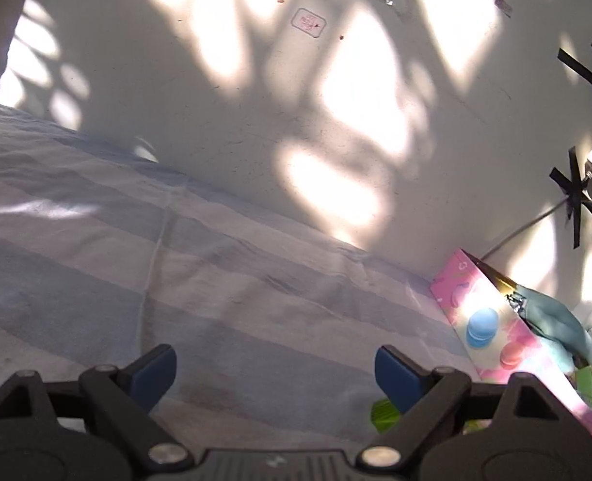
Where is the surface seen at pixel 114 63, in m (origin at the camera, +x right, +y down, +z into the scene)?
(-0.198, -0.203, 0.333)

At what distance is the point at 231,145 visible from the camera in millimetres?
400

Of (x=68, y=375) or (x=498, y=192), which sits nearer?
(x=68, y=375)

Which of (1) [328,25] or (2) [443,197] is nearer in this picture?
(1) [328,25]

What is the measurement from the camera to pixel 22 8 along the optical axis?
269 millimetres

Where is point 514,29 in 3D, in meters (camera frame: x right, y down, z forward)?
(0.290, -0.282, 0.351)

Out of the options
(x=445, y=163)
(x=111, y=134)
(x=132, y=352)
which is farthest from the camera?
(x=445, y=163)

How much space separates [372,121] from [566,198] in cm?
37.8

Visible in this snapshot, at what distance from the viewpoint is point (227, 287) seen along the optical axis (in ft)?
0.786

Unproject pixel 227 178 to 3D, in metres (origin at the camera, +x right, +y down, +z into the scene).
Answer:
(-0.080, -0.074, 0.417)

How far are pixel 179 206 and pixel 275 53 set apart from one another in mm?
196

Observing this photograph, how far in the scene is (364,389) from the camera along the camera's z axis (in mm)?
217

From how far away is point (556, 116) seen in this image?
413 millimetres

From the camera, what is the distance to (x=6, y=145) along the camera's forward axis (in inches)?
9.79

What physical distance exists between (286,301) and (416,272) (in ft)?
1.013

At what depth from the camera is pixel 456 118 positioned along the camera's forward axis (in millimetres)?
408

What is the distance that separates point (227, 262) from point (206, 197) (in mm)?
121

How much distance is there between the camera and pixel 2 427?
5.0 cm

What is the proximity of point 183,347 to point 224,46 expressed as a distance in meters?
0.315

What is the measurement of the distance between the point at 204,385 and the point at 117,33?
1.220ft

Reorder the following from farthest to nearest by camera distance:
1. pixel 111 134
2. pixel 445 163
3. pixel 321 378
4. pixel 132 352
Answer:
pixel 445 163 > pixel 111 134 > pixel 321 378 > pixel 132 352

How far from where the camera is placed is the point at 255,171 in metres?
0.418

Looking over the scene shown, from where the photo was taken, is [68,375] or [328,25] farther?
[328,25]
